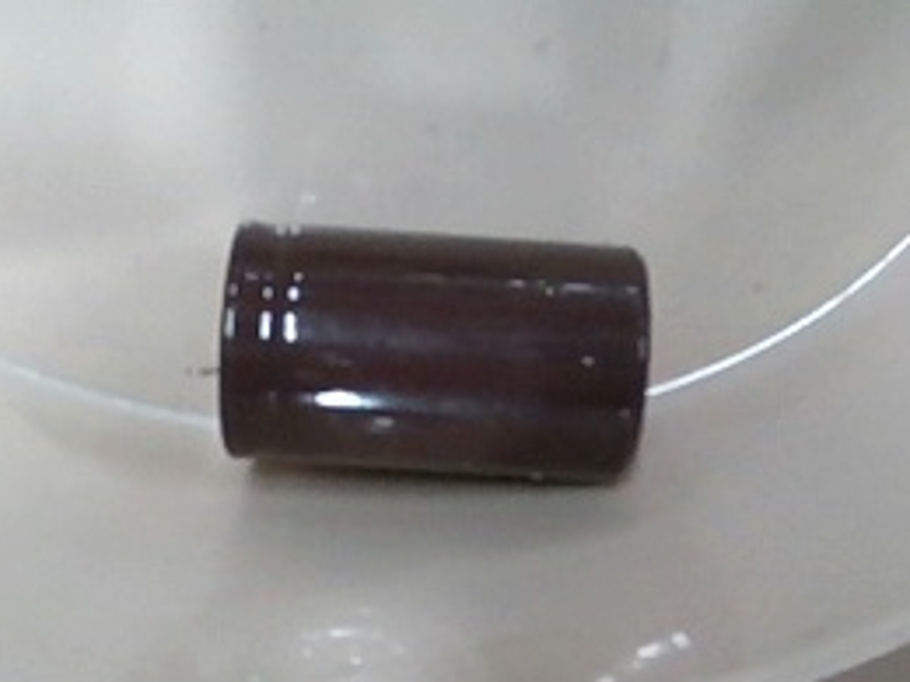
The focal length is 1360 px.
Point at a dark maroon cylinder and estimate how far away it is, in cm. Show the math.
Position in the image: (435, 347)
Edge pixels: (217, 343), (650, 369)
Size in pixels = √((650 - 217)² + (369 - 343)²) = 434 px
Real size ≈ 5.0 cm
Depth = focal length · real size / size in pixels = 1360 · 5.0 / 434 = 15.7 cm
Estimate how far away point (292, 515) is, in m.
0.17
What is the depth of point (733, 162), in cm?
17.5
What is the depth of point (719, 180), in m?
0.18
